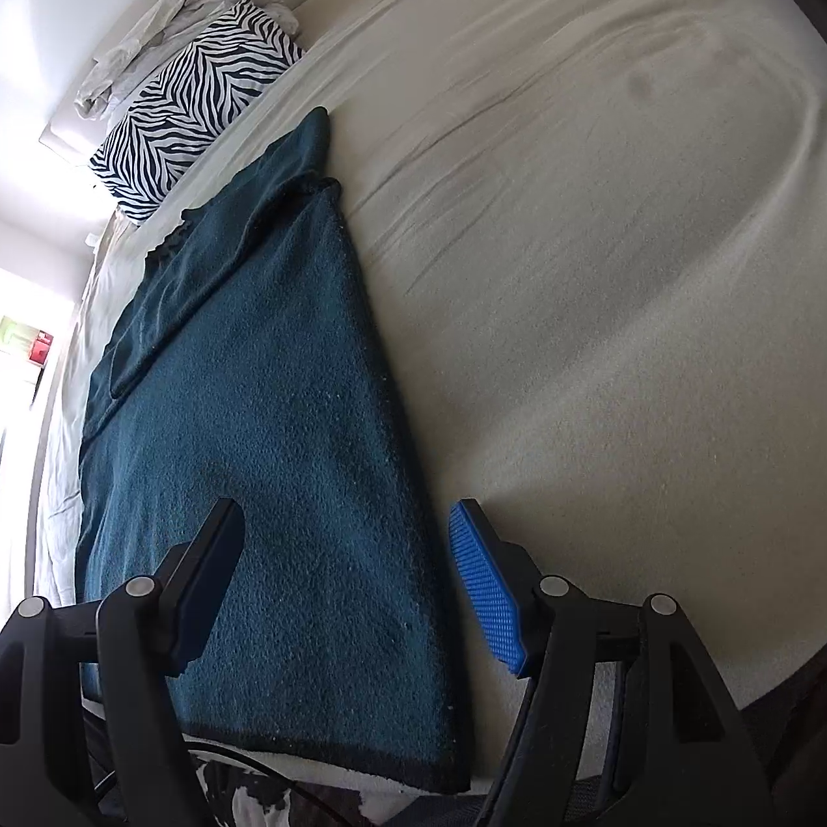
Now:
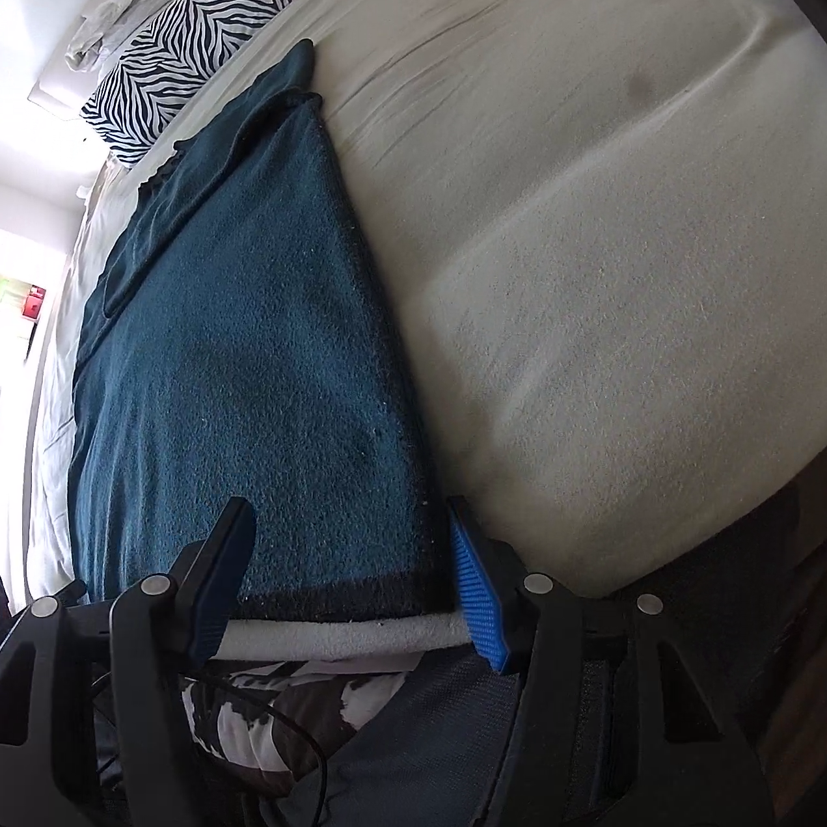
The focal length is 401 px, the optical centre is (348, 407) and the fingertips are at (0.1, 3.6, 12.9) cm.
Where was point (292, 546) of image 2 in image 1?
[321, 705]
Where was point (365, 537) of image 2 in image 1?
[390, 718]
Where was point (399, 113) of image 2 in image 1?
[433, 222]
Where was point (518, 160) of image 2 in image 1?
[575, 309]
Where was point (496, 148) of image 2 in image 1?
[548, 289]
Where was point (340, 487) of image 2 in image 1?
[369, 665]
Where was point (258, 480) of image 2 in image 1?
[285, 637]
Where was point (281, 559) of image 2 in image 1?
[309, 714]
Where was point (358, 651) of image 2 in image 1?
[379, 790]
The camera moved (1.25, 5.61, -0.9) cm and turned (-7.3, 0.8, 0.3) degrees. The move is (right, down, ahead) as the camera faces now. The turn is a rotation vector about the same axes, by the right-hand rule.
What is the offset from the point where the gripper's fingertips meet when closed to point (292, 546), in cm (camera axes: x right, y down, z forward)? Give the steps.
Same point in image 1: (321, 705)
Lens distortion: too large to triangulate
Depth ≈ 17.4 cm
Right of the camera ≈ -2.6 cm
Down from the camera ≈ 6.3 cm
From the fingertips = (right, down, depth) - fingertips = (-2.6, 6.3, 17.4) - (0.1, 3.6, 12.9) = (-2.7, 2.7, 4.5) cm
Between the fingers? no
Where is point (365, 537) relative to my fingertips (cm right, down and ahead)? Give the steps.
Same point in image 1: (390, 718)
Lens distortion: too large to triangulate
Depth ≈ 14.7 cm
Right of the camera = (x - centre x) * depth / focal length = (365 - 348) * 14.7 / 401 = 0.6 cm
Down from the camera = (y - centre y) * depth / focal length = (537 - 407) * 14.7 / 401 = 4.8 cm
From the fingertips = (right, down, depth) - fingertips = (0.6, 4.8, 14.7) - (0.1, 3.6, 12.9) = (0.5, 1.2, 1.8) cm
Between the fingers? maybe
